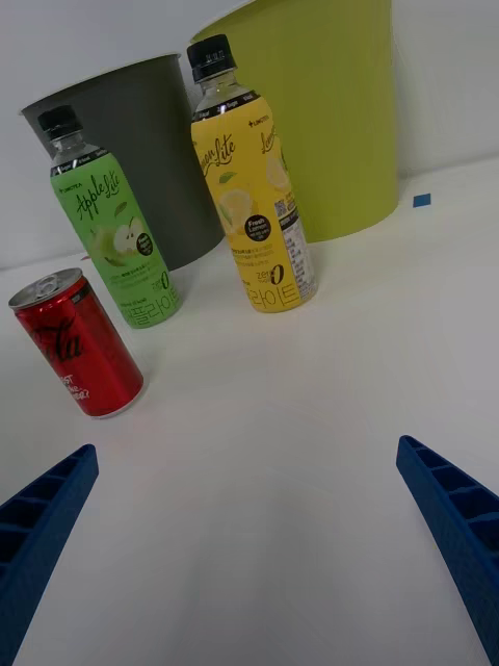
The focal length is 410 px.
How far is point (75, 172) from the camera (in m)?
0.34
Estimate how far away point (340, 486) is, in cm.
20.3
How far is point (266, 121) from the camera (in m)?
0.29
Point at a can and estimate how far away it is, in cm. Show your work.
Location: (78, 344)
Edges: (40, 280), (122, 409)
Size in pixels = √((122 - 40)² + (409 - 280)²) = 153 px
Real size ≈ 11.1 cm
Depth = focal length × real size / size in pixels = 410 × 11.1 / 153 = 29.7 cm
